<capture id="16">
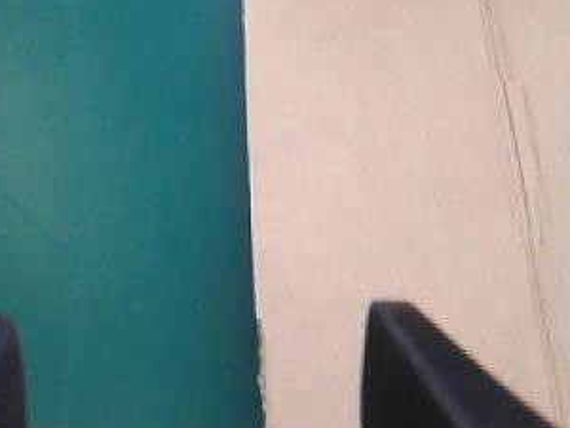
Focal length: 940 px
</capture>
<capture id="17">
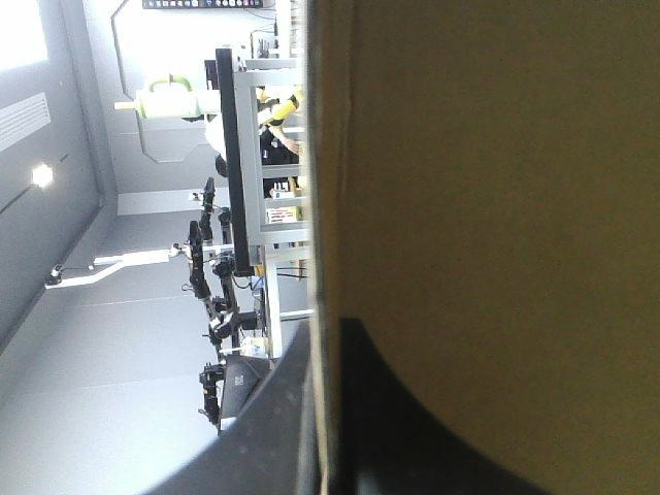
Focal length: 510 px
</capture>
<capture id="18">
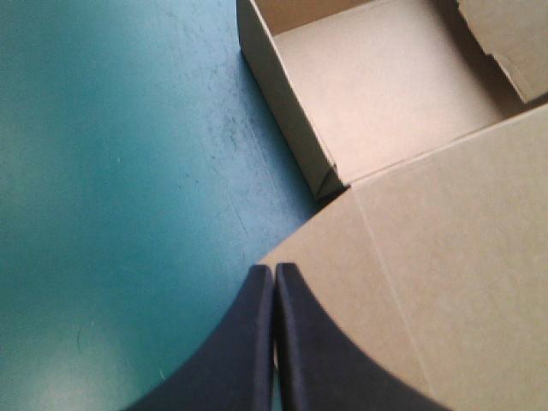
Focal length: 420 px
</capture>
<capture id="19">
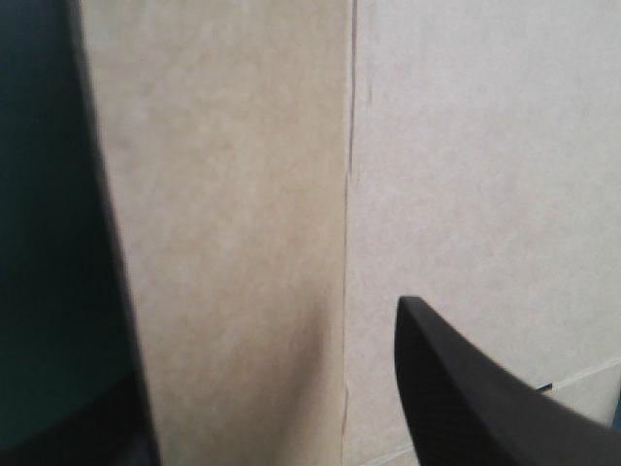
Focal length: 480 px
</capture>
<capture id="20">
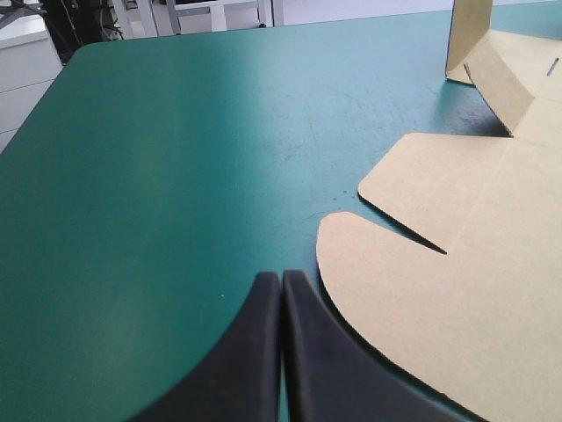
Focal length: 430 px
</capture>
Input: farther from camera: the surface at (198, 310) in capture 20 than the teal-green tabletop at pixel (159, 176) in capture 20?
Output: no
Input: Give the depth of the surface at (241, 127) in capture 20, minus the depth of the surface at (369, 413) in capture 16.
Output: 382 mm
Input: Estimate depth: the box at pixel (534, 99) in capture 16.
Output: approximately 376 mm
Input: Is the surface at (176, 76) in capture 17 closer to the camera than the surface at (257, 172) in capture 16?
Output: no
